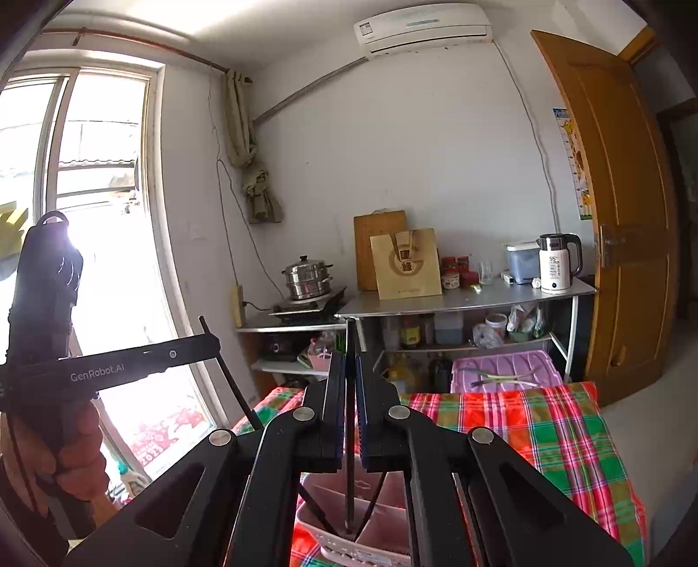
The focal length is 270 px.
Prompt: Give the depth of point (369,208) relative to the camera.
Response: 5.0ft

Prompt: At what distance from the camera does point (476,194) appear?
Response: 4.2ft

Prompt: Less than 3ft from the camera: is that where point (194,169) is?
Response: no

